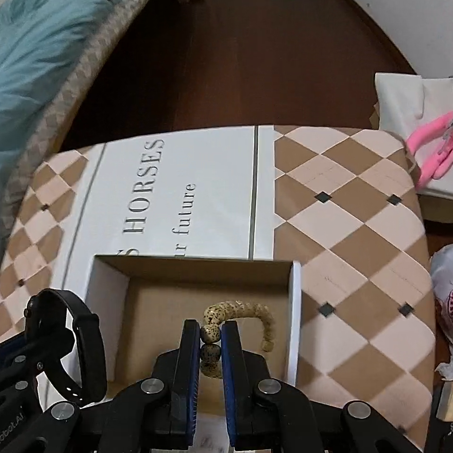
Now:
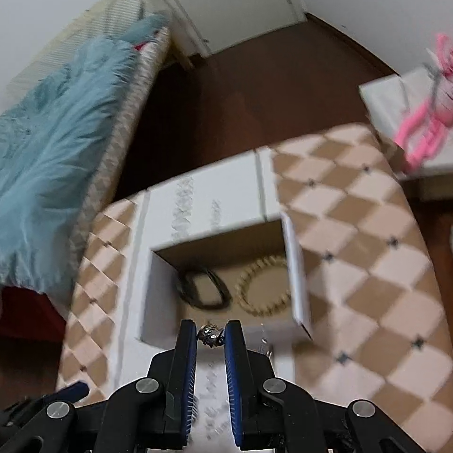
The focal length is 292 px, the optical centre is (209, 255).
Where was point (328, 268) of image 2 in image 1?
[323, 324]
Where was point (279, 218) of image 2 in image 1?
[285, 261]
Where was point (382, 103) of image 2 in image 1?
[397, 99]
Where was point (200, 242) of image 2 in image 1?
[164, 260]
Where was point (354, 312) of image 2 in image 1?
[340, 386]
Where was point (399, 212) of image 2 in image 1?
[419, 271]
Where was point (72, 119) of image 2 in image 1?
[37, 37]
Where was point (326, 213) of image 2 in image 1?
[333, 245]
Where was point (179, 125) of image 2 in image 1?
[159, 58]
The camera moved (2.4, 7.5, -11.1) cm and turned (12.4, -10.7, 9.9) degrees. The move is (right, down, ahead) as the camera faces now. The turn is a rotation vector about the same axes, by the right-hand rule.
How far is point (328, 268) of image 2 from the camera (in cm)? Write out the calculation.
In image 1: (323, 324)
Lens distortion: too large to triangulate
Estimated depth ~ 32.1 cm
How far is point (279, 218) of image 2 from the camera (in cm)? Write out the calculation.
In image 1: (285, 261)
Lens distortion: small
With the camera's turn undone = (285, 261) rotated by (-12.4, 10.7, -9.9) degrees = (355, 308)
Disparity in y = 308 - 218 = 90 px
Pixels from centre = 308 - 255 = 53 px
Depth = (focal length * move down - pixels from centre * move ahead) / disparity = (292 * 7.5 - 53 * (-11.1)) / 90 = (2190 - (-588.3)) / 90 = 2778.3 / 90 = 30.9 cm
